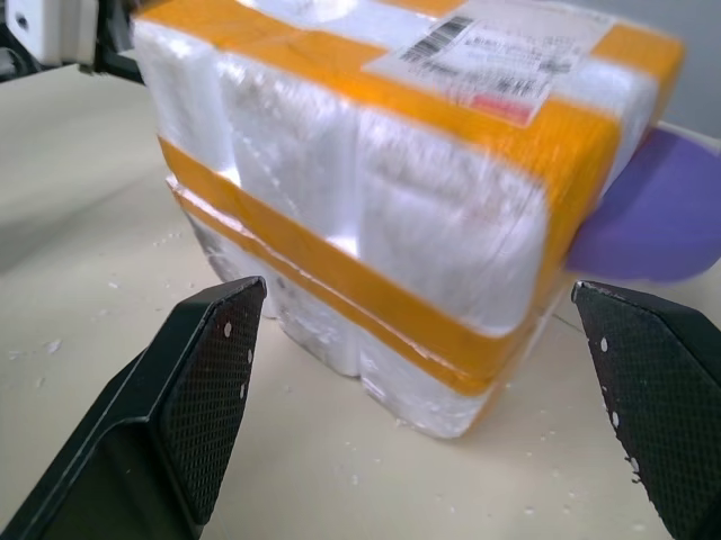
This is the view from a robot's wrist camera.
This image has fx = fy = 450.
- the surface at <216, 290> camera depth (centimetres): 8.9
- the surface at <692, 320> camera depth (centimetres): 7.2
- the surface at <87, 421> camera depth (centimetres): 5.7
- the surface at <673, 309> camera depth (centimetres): 7.5
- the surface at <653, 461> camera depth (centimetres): 7.3
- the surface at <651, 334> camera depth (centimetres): 7.5
